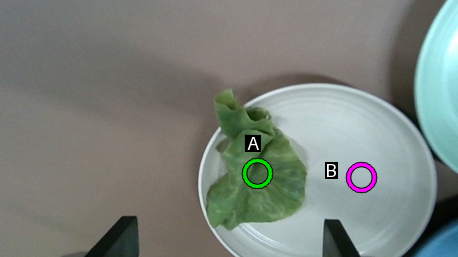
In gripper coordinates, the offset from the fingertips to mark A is 0.015 m to the right, 0.000 m up and 0.117 m forward.
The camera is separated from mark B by 0.277 m.
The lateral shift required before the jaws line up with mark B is 0.108 m to the right.
